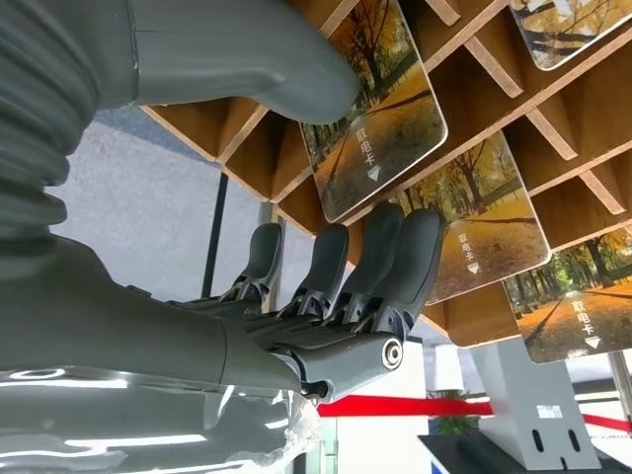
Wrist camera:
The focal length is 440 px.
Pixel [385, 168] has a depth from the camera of 0.137 meters.
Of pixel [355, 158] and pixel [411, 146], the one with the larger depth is pixel [355, 158].
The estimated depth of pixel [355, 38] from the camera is 0.145 meters.
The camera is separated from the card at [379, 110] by 0.138 meters.
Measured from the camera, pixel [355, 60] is 0.145 meters away.
